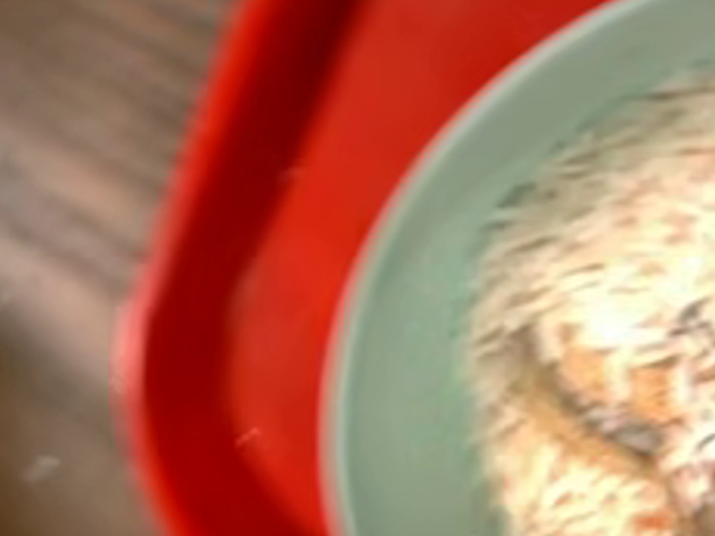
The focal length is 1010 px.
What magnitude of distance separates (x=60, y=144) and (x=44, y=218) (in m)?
0.016

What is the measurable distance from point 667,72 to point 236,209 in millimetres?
70

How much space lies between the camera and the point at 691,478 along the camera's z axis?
160mm

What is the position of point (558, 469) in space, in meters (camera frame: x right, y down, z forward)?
(0.031, 0.032, 0.167)

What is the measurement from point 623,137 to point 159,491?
9.7cm

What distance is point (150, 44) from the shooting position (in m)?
0.181

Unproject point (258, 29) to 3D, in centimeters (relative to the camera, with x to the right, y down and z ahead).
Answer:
(-1.6, -3.7, 15.6)

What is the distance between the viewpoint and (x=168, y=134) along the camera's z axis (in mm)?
183

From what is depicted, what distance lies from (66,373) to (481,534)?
87 millimetres

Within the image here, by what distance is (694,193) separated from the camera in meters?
0.157

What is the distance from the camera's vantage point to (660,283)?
159 millimetres

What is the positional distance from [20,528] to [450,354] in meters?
0.106

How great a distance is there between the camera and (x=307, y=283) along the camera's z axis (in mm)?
180

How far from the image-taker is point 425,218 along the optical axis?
0.154 metres

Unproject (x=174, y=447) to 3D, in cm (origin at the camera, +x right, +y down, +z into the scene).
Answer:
(-3.3, 3.2, 17.9)

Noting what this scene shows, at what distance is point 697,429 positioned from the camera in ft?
0.522

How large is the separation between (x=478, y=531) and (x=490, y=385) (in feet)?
0.077

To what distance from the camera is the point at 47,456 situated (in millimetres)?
205
